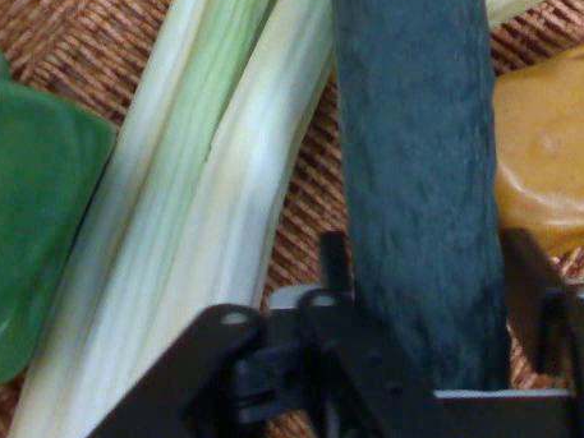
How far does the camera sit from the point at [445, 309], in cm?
around 16 centimeters
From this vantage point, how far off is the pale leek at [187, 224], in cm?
around 21 centimeters
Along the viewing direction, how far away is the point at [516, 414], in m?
around 0.11 meters
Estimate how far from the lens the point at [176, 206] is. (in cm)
around 21 centimeters
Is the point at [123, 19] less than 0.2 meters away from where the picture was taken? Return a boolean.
false
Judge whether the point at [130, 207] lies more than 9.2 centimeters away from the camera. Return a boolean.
true
